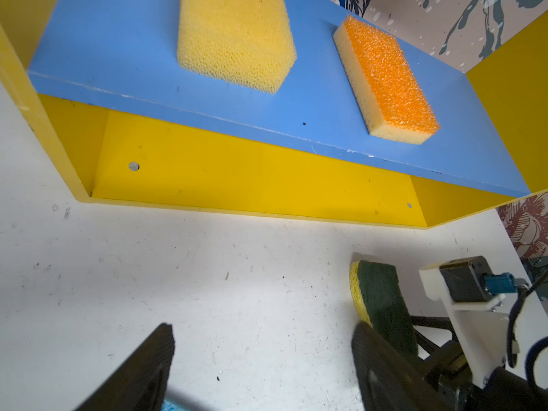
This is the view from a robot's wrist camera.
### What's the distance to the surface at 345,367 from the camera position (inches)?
10.6 in

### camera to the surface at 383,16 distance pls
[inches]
19.3 in

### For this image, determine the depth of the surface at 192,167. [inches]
10.2 in

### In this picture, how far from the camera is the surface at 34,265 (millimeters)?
178 mm

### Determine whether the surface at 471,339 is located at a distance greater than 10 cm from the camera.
yes

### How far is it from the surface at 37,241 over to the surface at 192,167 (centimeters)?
14.7 cm

